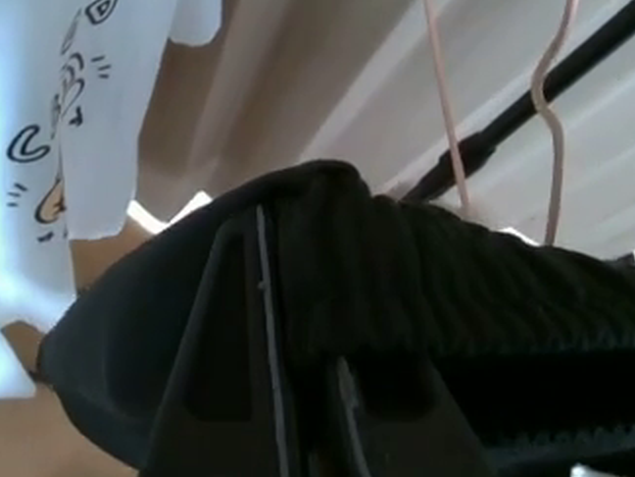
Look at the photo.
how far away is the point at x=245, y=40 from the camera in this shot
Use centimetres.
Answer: 81.2cm.
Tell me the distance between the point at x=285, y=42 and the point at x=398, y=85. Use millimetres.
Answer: 254mm.
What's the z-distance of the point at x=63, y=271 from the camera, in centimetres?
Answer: 66.1cm.
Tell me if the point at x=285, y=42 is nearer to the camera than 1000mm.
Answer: Yes.
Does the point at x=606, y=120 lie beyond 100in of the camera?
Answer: No.
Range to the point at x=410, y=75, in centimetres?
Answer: 102.9cm.
